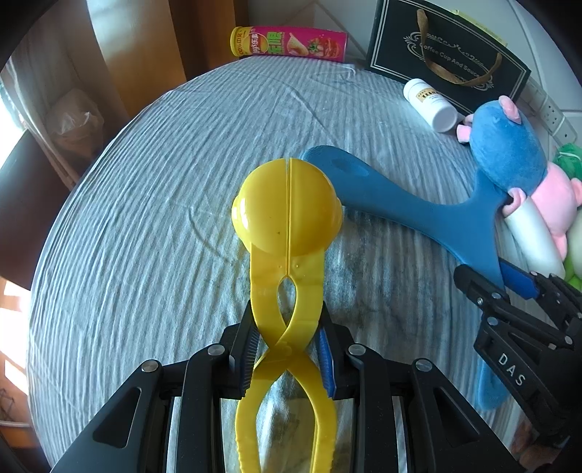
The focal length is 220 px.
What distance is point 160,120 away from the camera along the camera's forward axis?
21.1 cm

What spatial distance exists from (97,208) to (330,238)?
0.214 metres

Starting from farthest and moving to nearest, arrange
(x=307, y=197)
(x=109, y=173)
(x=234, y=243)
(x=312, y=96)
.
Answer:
(x=312, y=96)
(x=109, y=173)
(x=234, y=243)
(x=307, y=197)

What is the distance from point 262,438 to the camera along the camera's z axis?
0.301 ft

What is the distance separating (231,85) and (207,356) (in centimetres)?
31.7

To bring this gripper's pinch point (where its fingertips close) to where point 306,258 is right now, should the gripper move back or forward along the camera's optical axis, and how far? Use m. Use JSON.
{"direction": "back", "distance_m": 0.032}

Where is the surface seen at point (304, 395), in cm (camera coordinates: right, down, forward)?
(1.0, 8.1, 10.4)

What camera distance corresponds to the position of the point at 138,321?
11.9 cm

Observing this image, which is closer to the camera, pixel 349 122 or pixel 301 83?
pixel 349 122

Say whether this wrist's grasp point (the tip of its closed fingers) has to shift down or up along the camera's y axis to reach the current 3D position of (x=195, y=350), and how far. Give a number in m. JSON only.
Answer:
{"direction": "down", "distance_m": 0.025}

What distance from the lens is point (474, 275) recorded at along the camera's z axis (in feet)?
0.367

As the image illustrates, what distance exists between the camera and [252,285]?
3.84 inches

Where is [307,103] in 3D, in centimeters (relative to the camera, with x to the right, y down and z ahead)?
(2.4, -16.6, 21.7)

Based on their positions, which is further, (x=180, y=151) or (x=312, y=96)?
(x=312, y=96)

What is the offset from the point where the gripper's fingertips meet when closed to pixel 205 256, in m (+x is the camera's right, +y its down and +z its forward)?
(-0.052, -0.030, 0.008)

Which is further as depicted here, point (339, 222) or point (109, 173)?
point (109, 173)

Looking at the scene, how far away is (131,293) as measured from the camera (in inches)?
4.97

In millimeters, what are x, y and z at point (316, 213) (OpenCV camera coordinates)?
(13, -15, 98)

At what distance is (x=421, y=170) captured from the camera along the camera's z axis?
176mm

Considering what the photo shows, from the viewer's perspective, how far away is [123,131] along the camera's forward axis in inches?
8.20

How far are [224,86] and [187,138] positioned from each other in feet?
0.413

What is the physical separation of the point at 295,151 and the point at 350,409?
0.194 m

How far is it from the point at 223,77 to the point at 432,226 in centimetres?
33.8

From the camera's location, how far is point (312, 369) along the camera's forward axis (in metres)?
0.098

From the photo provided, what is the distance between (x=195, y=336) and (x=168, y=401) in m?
0.057

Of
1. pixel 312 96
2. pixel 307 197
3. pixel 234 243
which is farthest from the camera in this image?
pixel 312 96

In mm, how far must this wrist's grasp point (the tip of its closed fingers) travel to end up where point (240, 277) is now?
33
